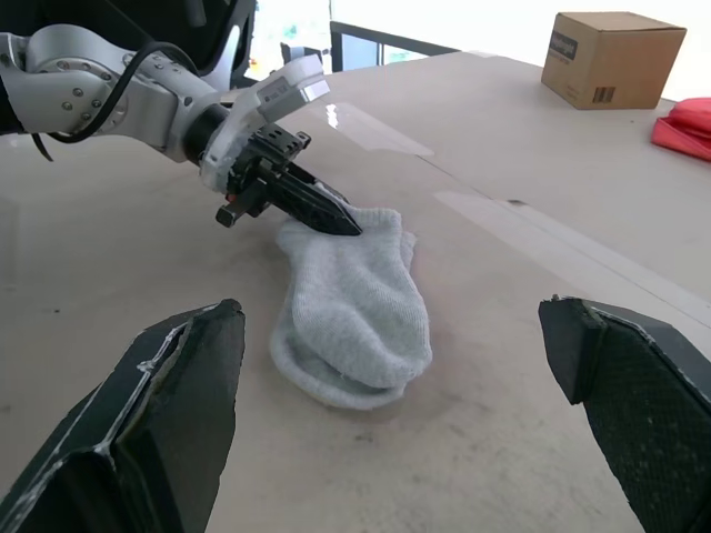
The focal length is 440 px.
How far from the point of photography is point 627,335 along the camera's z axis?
0.074 meters

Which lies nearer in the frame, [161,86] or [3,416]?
[3,416]

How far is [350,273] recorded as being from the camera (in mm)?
266

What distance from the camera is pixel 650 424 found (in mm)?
69

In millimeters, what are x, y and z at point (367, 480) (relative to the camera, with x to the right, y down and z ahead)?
(5, 88, 176)

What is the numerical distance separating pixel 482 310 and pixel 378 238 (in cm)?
8.7

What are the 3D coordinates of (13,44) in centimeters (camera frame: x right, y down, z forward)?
(-20.9, -13.5, 26.2)

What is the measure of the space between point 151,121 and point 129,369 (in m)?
0.286

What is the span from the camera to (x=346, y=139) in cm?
48.7

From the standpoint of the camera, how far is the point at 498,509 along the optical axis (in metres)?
0.165

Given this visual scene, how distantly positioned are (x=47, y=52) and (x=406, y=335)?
0.909ft

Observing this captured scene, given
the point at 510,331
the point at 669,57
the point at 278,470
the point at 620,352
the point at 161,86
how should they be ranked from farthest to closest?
the point at 669,57
the point at 161,86
the point at 510,331
the point at 278,470
the point at 620,352

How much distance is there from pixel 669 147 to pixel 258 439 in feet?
1.612

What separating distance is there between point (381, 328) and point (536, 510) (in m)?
0.107

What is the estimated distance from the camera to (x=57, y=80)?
26.6 cm

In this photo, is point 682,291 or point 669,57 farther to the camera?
point 669,57

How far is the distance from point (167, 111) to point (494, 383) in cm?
27.6

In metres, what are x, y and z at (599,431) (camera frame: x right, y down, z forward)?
(0.047, 0.032, 0.083)

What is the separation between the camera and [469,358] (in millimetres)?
225

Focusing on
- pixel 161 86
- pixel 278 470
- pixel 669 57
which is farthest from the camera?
pixel 669 57

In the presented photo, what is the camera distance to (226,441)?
83mm

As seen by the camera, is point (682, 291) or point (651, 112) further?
point (651, 112)

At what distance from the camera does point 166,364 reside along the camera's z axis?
6.9cm
